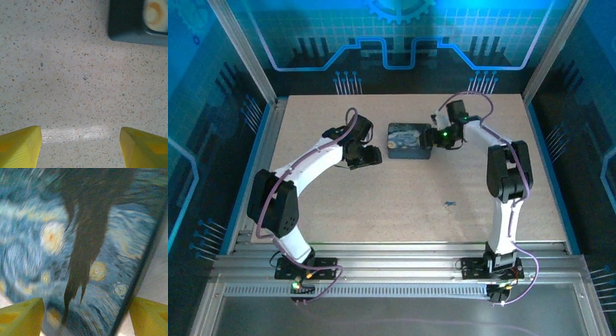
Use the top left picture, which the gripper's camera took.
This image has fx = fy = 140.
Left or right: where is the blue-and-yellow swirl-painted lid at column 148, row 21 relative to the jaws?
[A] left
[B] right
B
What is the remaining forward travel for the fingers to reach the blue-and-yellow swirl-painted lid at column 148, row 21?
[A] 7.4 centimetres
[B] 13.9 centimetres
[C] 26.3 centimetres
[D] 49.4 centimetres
A
